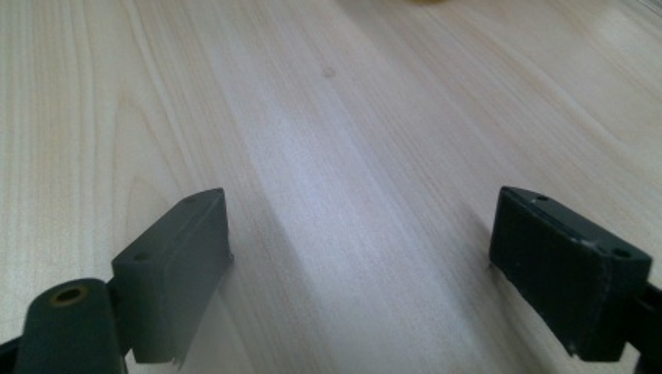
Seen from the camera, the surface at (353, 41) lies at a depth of 15.0 cm.
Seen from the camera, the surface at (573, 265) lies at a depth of 6.5 cm.
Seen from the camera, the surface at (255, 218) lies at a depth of 10.9 cm.
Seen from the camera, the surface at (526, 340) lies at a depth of 9.0 cm.
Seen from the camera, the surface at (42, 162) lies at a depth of 12.1 cm.
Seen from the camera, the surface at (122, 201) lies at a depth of 11.2 cm.
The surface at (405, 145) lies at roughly 12.2 cm from the camera.
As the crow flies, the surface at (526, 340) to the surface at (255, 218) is 8.5 cm.
